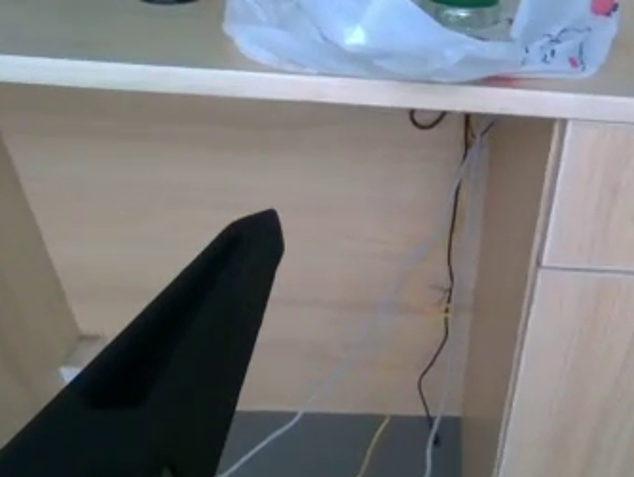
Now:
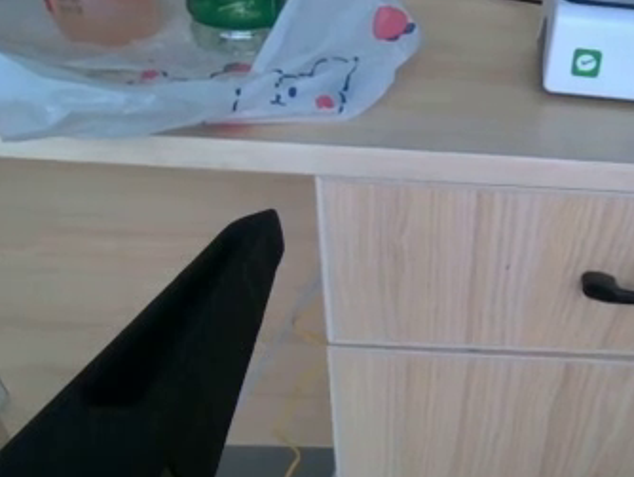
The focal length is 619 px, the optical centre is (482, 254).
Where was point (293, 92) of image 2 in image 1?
[553, 53]
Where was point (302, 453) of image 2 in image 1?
[390, 417]
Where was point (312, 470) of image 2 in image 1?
[401, 431]
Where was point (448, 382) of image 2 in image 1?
[629, 304]
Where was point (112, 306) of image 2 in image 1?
hidden
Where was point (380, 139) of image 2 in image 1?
[621, 91]
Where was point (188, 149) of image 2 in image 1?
[480, 96]
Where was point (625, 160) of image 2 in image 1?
out of view
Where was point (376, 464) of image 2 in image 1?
[551, 382]
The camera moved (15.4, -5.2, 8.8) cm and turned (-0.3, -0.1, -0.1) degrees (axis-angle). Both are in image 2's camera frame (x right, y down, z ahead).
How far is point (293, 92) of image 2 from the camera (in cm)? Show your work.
Match in image 1: (553, 53)
Lens distortion: small
Without the rotation = (553, 53) rotated by (0.3, 0.1, 0.1) degrees = (555, 49)
Disparity in x = 555 - 293 = 262 px
Pixels from centre = 555 - 482 = 73 px
Depth = (focal length * move right - pixels from centre * move ahead) / disparity = (619 * 15.4 - 73 * 8.8) / 262 = (9532.6 - 642.4) / 262 = 8890.2 / 262 = 33.9 cm
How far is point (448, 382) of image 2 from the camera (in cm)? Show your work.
Match in image 1: (629, 304)
Lens distortion: small
Without the rotation = (629, 304) rotated by (0.3, 0.1, 0.1) degrees = (630, 301)
Disparity in x = 630 - 448 = 182 px
Pixels from centre = 630 - 482 = 148 px
Depth = (focal length * move right - pixels from centre * move ahead) / disparity = (619 * 15.4 - 148 * 8.8) / 182 = (9532.6 - 1302.4) / 182 = 8230.2 / 182 = 45.2 cm
